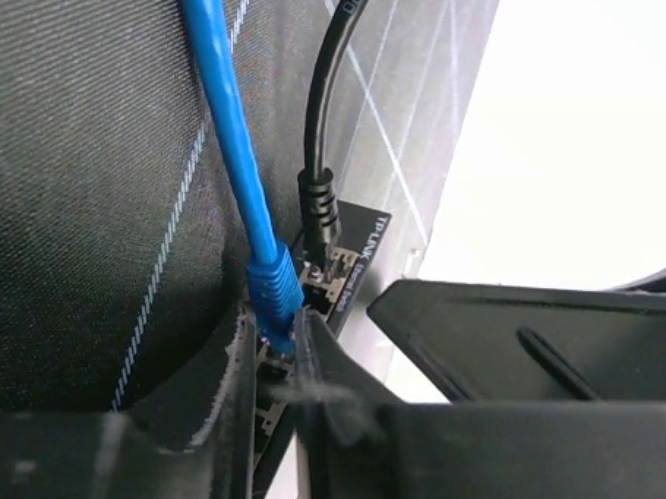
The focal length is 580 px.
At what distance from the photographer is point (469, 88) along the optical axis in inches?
22.82

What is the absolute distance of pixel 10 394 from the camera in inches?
3.02

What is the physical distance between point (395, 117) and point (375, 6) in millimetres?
87

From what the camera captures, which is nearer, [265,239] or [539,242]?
[265,239]

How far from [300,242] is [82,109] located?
4.07 inches

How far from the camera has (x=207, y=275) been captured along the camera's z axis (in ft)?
0.419

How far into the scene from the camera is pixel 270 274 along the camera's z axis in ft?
0.442

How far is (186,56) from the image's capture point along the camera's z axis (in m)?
0.096

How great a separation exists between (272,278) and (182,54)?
0.190 feet

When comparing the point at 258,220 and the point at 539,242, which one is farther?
the point at 539,242

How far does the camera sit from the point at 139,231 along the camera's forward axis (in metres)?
0.097

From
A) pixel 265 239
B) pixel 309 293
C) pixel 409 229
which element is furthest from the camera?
pixel 409 229

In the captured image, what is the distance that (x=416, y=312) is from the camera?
14.3 centimetres

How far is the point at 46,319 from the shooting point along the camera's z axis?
8.0 cm

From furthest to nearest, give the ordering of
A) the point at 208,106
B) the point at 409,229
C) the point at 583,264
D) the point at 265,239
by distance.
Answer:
the point at 583,264, the point at 409,229, the point at 265,239, the point at 208,106

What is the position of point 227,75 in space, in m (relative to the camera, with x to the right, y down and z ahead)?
(-0.019, -0.031, 0.100)

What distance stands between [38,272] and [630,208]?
0.694 metres

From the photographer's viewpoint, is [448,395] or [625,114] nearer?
[448,395]

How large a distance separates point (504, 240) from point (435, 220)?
0.090 meters

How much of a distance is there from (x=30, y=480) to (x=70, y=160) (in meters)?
0.056

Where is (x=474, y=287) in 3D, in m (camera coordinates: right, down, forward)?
(0.034, 0.009, 0.142)

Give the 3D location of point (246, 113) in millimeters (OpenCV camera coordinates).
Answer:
(-19, -30, 125)

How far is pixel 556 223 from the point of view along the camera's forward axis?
2.219ft
